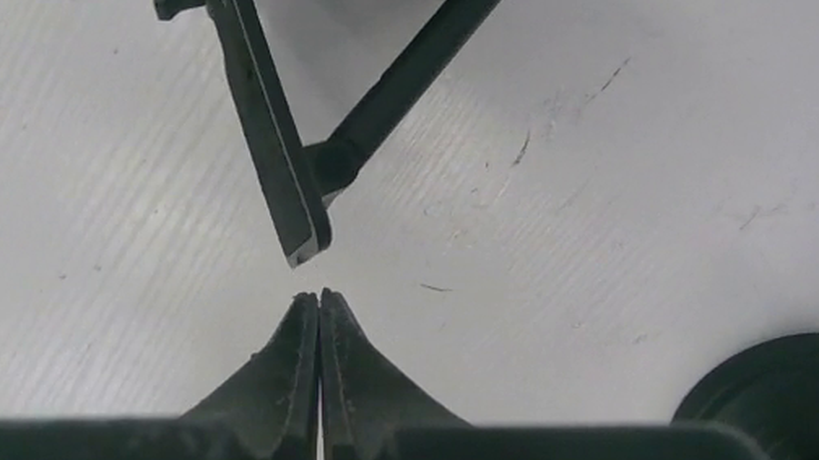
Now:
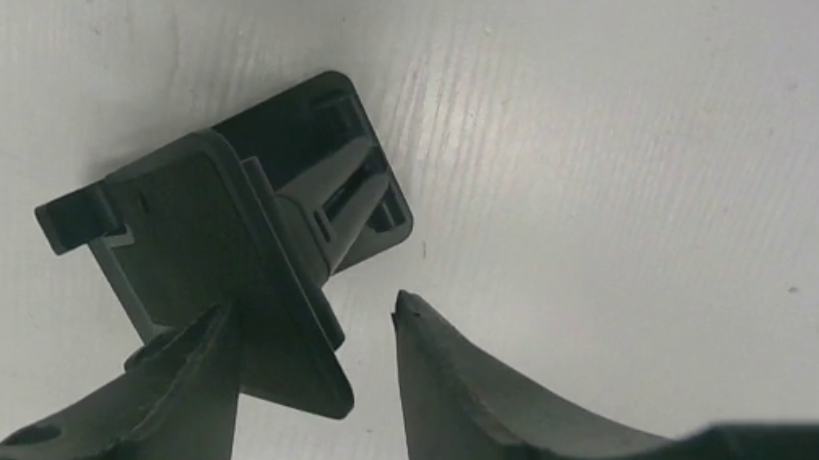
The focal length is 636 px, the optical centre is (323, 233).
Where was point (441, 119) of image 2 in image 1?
[99, 388]
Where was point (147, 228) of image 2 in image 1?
moved
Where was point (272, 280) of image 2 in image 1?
moved
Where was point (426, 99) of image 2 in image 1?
[91, 371]
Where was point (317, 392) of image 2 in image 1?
moved
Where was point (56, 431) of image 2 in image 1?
on the gripper
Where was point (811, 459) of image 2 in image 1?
on the gripper
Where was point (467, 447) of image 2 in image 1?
on the gripper
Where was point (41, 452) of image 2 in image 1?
on the gripper
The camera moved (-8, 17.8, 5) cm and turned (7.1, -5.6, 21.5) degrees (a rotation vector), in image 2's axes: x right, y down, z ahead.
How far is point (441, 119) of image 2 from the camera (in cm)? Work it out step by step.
Same point in image 1: (99, 388)
Lens distortion: small
Without the rotation = (99, 388) rotated by (-7.1, 5.6, -21.5) degrees = (245, 530)
Parallax in y = 530 - 119 = 411 px
Pixels from centre = 530 - 233 = 297 px
Depth = (focal length · move down - pixels from centre · move ahead) / parallax = (636 · 17.8 - 297 · 5) / 411 = (11320.8 - 1485) / 411 = 9835.8 / 411 = 23.9 cm
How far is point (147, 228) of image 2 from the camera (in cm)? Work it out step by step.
Same point in image 1: it moved, so can't triangulate
Estimated depth ≈ 15.1 cm
